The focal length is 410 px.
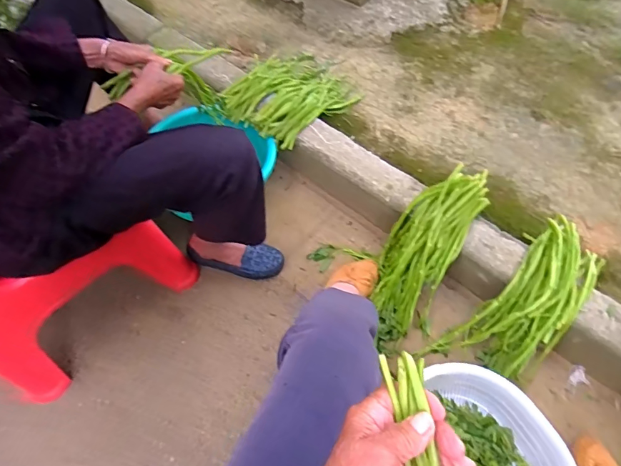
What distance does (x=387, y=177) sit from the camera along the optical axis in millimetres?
954

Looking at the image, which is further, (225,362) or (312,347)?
(225,362)

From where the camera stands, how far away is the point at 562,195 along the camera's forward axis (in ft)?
3.193

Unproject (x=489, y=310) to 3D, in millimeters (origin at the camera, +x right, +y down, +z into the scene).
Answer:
(355, 154, 820)

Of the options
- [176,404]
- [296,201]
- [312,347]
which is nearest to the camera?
[312,347]

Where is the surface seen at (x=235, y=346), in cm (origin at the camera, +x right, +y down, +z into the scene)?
(-16.1, 24.5, 88.6)

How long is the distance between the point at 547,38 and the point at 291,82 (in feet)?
2.833

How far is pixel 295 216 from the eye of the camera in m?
1.061

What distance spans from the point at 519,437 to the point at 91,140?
88.1 centimetres

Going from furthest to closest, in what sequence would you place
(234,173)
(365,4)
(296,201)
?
(365,4) → (296,201) → (234,173)

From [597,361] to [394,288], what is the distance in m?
0.398

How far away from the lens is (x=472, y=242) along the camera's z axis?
854 mm

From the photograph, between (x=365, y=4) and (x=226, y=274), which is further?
(x=365, y=4)

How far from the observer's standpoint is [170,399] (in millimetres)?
842

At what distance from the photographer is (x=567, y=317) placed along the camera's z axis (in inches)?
29.27

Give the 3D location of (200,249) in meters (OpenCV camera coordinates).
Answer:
(-0.252, 0.038, 0.943)

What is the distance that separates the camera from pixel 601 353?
2.459 feet

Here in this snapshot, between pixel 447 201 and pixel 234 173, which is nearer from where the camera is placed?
pixel 234 173

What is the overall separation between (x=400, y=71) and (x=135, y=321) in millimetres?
1006

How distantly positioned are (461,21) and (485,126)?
50.8cm

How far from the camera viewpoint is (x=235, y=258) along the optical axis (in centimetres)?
94.8

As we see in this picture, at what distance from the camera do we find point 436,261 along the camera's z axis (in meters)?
0.841

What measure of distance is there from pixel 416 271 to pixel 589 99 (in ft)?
2.599
